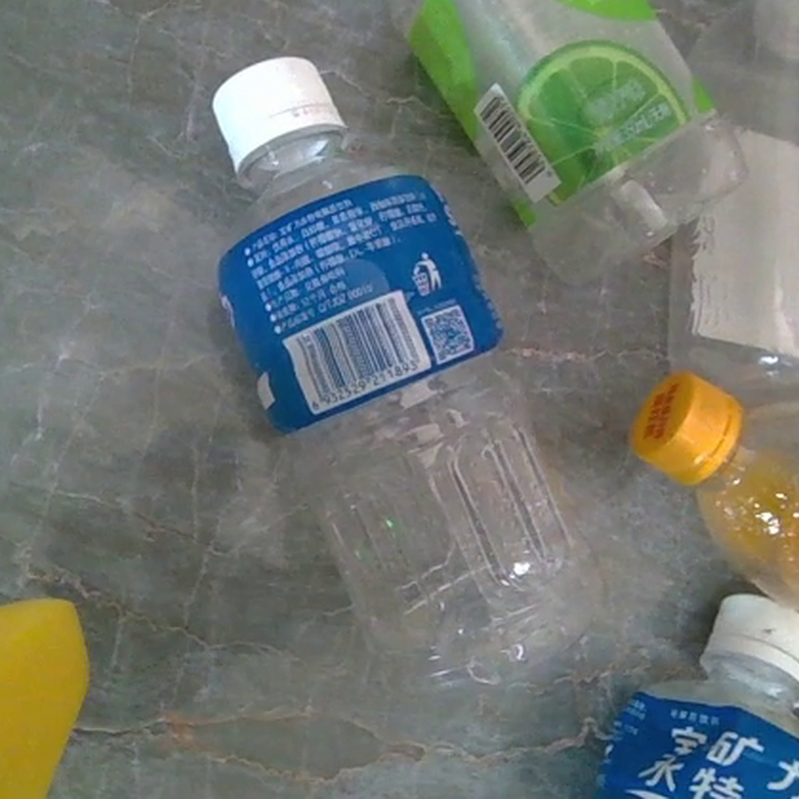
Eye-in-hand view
Suppose the green-labelled bottle seen at (573, 65) gets flicked horizontally so it crosses the whole picture before leaving. Does it go left or right?
left
Would a gripper entering from the left border of the photo reach the green-labelled bottle seen at (573, 65) sooner than one entering from the right border?
no
